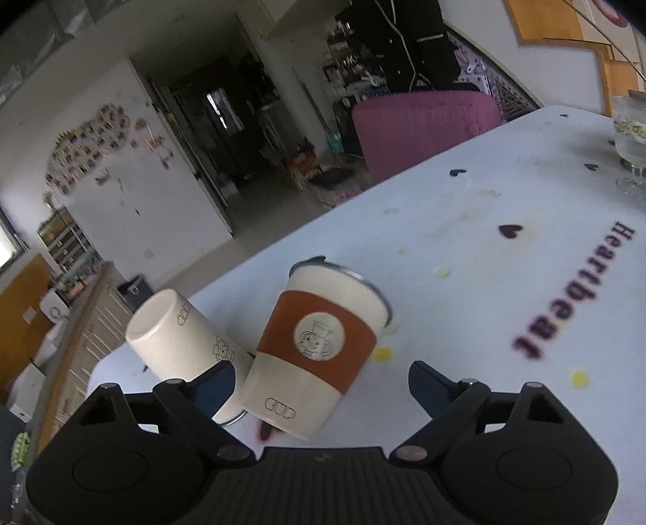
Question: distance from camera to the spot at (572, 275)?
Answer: 19.3 cm.

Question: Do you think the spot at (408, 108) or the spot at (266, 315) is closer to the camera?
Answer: The spot at (266, 315).

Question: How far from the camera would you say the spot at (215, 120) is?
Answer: 356.6 cm.

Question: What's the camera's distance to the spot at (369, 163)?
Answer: 132.7 cm.

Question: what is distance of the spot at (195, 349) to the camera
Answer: 20.4 cm.

